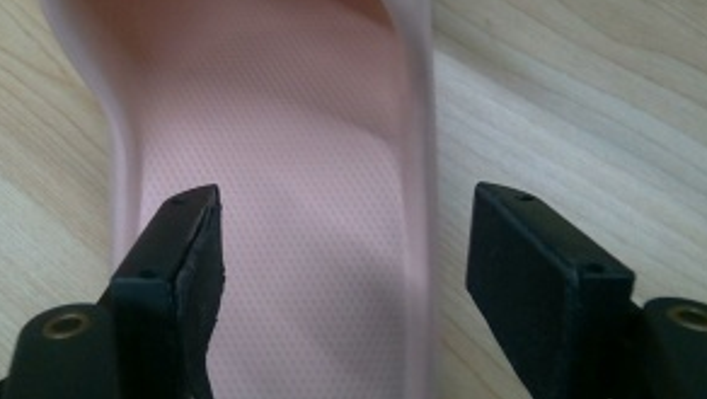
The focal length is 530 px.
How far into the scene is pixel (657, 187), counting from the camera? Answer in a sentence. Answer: That's 17.3 cm.
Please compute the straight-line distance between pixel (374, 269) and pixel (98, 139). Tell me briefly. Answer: Somewhere around 10.2 cm.
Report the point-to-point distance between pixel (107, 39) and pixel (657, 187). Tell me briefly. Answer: Approximately 16.7 cm.
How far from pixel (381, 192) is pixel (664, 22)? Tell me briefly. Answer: Roughly 12.0 cm.
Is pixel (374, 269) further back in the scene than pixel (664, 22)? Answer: no
